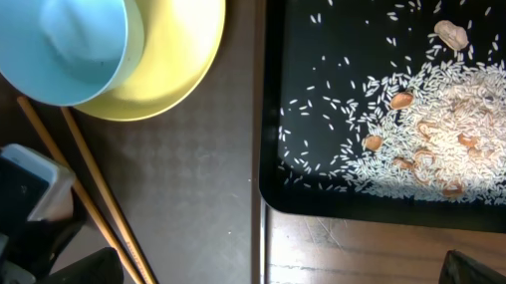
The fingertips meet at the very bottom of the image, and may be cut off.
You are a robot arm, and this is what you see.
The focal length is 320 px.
Input: How far should the hand move laterally to line up with the pale-yellow plate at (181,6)? [cm]
Output: Around 8.0 cm to the left.
Input: Nearer to the end effector: the light-blue bowl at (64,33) or the black tray at (298,45)?
Output: Pretty sure it's the black tray.
Input: What distance along the pointing axis separates the jaws from the pale-yellow plate? [cm]
Output: Around 22.2 cm forward.
